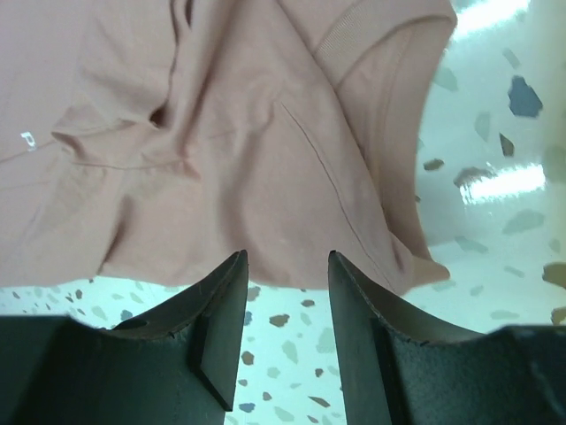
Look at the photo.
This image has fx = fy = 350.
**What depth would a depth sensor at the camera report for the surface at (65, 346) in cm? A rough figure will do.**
4

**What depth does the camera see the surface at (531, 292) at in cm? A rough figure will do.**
20

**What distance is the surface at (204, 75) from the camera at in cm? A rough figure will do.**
22

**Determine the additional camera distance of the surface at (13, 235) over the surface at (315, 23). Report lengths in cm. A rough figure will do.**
17

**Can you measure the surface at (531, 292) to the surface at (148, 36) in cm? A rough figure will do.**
28

